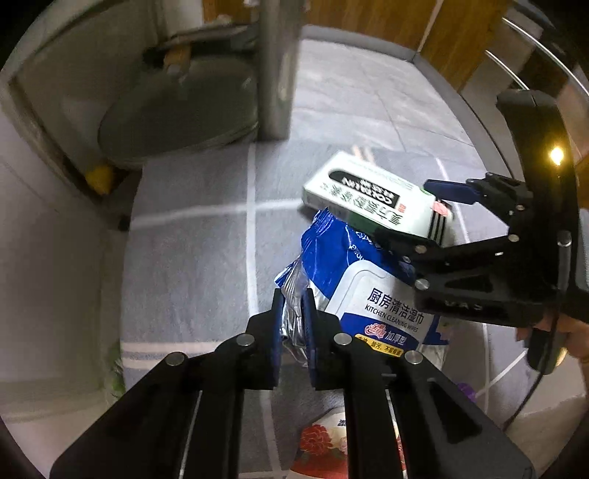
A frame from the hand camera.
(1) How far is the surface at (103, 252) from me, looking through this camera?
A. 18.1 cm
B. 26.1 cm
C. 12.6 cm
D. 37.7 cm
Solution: D
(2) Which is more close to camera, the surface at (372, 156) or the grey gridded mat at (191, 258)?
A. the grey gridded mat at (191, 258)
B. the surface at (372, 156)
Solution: A
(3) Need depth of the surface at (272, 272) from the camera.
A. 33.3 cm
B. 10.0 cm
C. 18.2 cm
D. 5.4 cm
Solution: C
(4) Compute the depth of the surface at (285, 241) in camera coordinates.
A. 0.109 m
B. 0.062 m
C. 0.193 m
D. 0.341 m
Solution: C
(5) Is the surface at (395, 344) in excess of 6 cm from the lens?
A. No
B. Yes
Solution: B
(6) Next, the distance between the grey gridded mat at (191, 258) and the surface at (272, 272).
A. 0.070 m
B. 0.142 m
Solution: A
